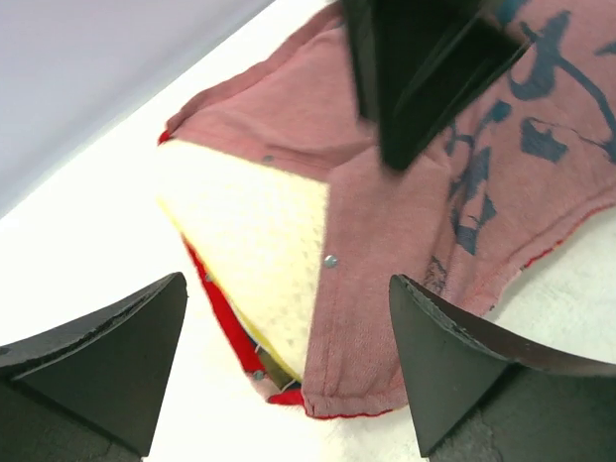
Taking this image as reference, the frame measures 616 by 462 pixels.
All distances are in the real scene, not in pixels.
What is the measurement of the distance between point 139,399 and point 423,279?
0.874 ft

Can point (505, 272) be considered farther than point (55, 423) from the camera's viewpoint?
Yes

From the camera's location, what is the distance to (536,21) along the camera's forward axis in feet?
1.384

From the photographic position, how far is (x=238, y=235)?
0.377 meters

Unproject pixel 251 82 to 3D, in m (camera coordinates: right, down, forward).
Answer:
(-0.073, -0.191, 0.499)

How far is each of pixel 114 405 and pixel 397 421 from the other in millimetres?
324

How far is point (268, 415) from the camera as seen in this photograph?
378 mm

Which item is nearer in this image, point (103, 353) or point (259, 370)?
point (103, 353)

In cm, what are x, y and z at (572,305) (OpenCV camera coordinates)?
(25.3, 7.1, 36.8)

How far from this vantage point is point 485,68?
0.155 meters

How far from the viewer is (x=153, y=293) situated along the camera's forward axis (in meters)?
0.115

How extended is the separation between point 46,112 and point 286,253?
443 millimetres

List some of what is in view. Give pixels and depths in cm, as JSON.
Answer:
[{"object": "small metal stud", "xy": [329, 260], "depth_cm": 33.8}]

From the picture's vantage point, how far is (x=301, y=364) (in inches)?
12.86

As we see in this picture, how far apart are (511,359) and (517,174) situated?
33.8 centimetres

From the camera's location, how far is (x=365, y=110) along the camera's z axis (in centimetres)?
17.7

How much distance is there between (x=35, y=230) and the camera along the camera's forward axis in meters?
0.530

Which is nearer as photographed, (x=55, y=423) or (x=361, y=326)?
(x=55, y=423)
